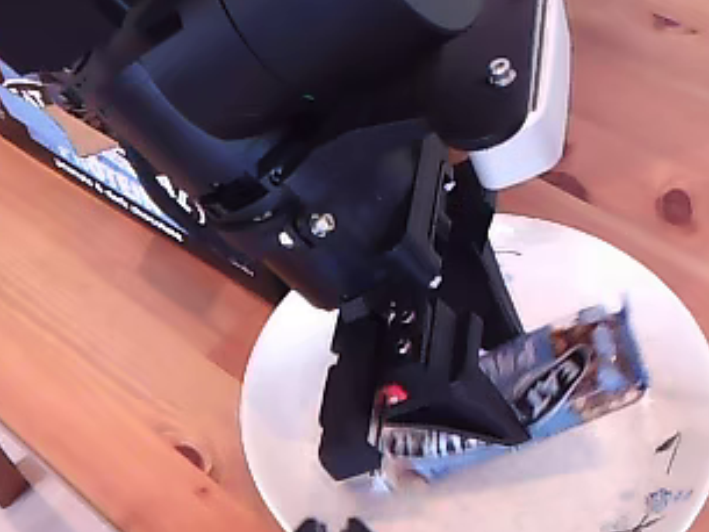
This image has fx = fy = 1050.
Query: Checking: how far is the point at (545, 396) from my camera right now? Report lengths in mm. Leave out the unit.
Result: 386
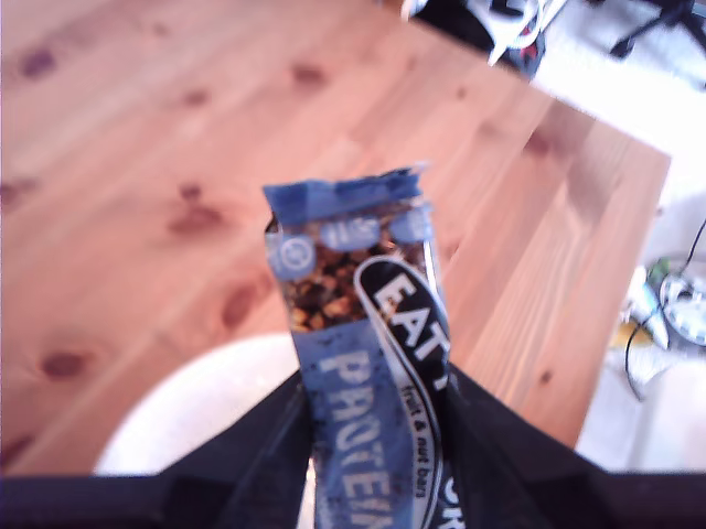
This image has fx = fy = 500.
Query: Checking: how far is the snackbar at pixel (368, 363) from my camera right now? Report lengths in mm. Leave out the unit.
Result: 111
